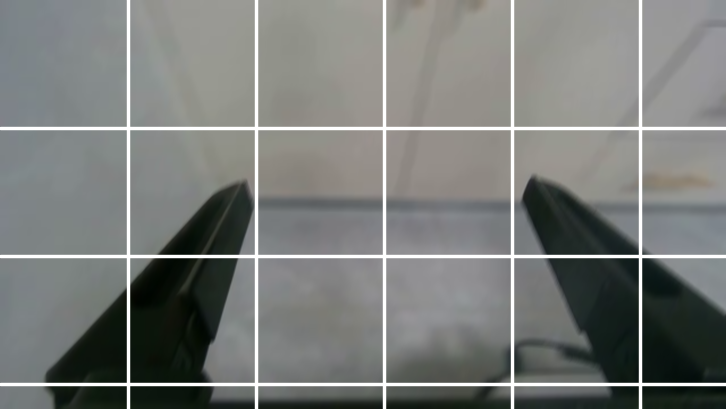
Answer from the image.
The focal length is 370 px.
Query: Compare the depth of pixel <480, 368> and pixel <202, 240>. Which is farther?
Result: When pixel <480, 368> and pixel <202, 240> are compared by camera distance, the farther is pixel <480, 368>.
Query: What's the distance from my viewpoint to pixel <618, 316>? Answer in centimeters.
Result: The depth of pixel <618, 316> is 8.3 centimeters.
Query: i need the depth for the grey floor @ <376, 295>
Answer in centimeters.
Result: Seen from the camera, the grey floor @ <376, 295> lies at a depth of 86.9 centimeters.
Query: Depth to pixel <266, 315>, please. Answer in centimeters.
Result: From the lens, pixel <266, 315> is about 82.5 centimeters away.
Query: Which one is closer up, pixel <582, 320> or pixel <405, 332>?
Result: Between pixel <582, 320> and pixel <405, 332>, the one more in the foreground is pixel <582, 320>.
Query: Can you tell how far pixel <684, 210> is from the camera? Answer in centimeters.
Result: Pixel <684, 210> is at a depth of 104.3 centimeters.
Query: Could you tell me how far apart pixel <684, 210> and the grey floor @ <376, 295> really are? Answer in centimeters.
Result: The segment joining pixel <684, 210> and the grey floor @ <376, 295> has a length of 94.0 centimeters.
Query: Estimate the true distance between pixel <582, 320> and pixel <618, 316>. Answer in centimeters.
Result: Between pixel <582, 320> and pixel <618, 316>, the distance is 1.4 centimeters.
